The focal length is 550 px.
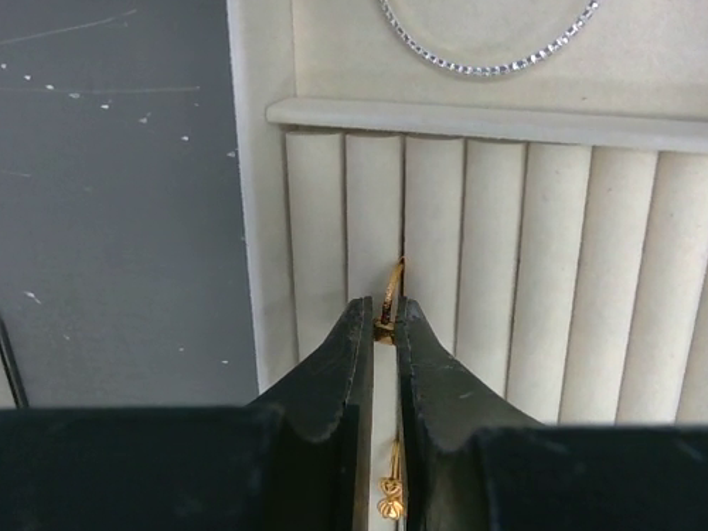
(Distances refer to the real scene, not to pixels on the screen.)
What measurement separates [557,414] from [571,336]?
0.024 metres

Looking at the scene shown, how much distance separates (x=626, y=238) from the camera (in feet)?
0.427

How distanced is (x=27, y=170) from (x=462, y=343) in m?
0.153

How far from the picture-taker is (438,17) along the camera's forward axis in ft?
0.436

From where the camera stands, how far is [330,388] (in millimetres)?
88

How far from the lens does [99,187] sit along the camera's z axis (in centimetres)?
18.2

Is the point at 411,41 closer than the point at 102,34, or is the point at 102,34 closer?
the point at 411,41

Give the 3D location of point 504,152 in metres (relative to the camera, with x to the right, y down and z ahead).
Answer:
(0.036, -0.027, 0.131)

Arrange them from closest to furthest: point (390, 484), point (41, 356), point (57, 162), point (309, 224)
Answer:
1. point (390, 484)
2. point (309, 224)
3. point (57, 162)
4. point (41, 356)

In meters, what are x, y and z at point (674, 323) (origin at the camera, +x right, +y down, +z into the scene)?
(0.080, 0.015, 0.134)

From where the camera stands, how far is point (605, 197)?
0.420 feet

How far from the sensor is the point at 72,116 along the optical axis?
0.176m

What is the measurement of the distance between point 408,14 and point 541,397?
10.7cm

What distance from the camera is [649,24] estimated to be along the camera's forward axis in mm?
121

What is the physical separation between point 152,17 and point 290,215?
0.070 metres

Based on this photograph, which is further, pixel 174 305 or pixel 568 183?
pixel 174 305

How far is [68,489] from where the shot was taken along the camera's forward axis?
0.033 m

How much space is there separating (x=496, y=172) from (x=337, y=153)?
0.041 metres

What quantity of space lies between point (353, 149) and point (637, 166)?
0.068 meters

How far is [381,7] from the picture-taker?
0.444 ft

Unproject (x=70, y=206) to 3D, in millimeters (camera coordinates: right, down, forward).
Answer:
(-95, -20, 188)

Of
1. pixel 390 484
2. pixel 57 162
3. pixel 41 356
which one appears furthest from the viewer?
pixel 41 356
